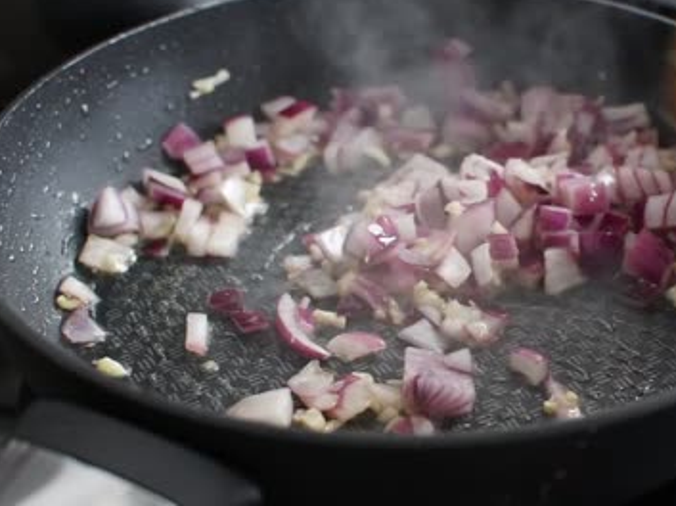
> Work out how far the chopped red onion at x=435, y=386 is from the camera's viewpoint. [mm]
411 millimeters
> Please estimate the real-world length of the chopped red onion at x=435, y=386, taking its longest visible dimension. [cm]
2.1 centimeters
